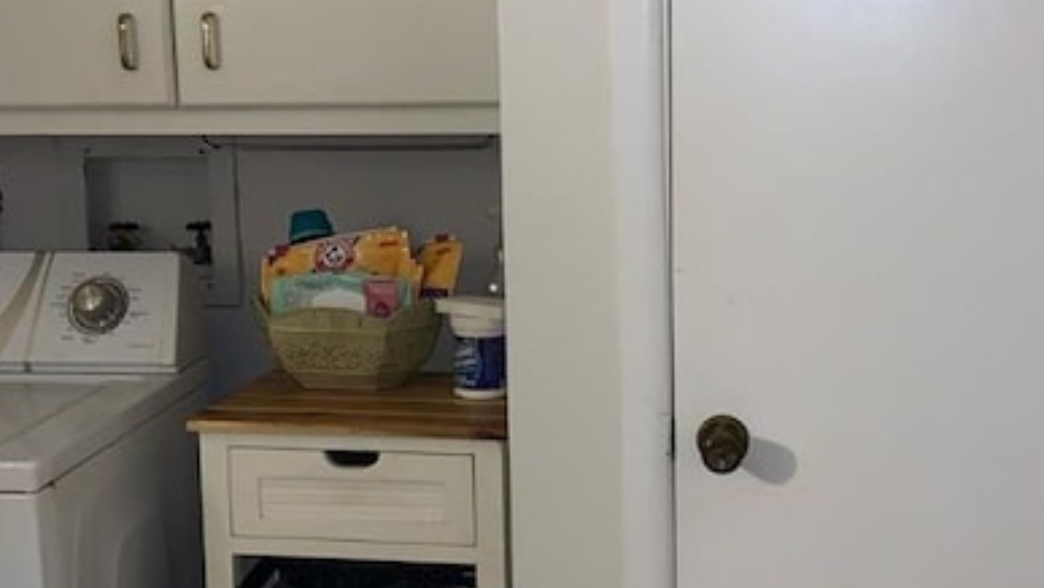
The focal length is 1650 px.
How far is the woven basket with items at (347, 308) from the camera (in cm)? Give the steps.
Edges: (258, 288), (456, 288)
True span ≈ 27.4 cm
Span in pixels = 456 − 258 = 198 px
Depth = focal length × true span / span in pixels = 1650 × 27.4 / 198 = 228.3 cm
